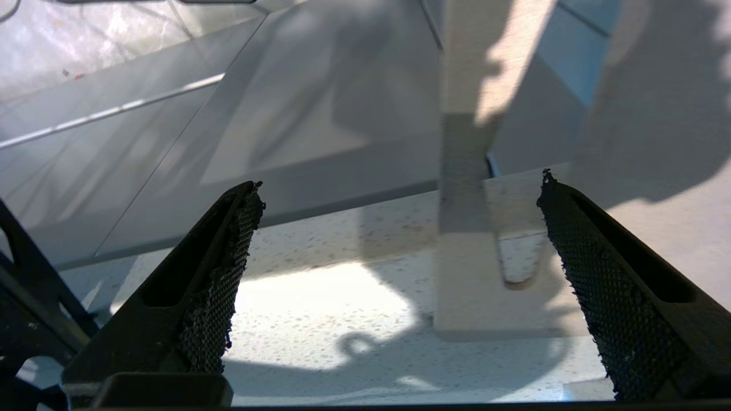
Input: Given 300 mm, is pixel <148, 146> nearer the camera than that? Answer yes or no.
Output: No.
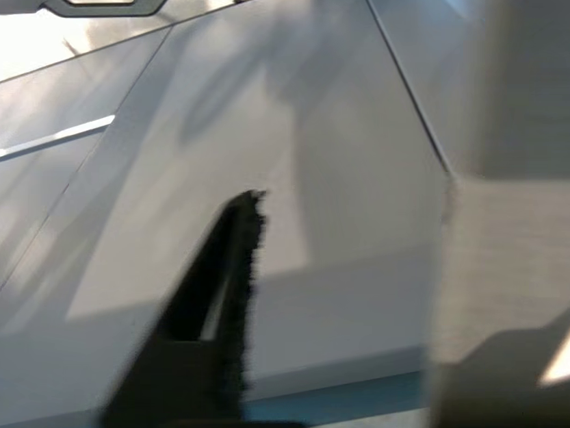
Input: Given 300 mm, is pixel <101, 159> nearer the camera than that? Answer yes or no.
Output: No.
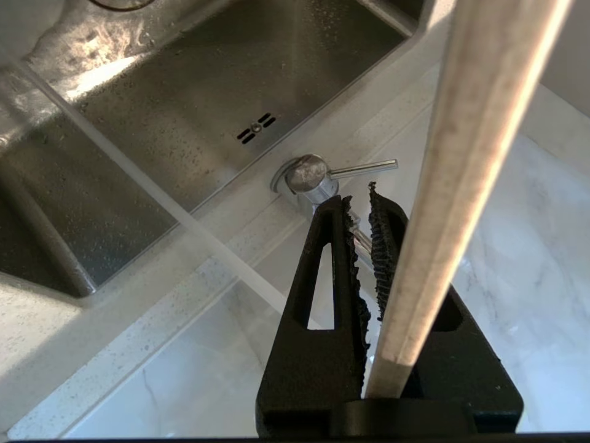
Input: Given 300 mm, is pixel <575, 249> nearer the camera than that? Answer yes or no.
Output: No.
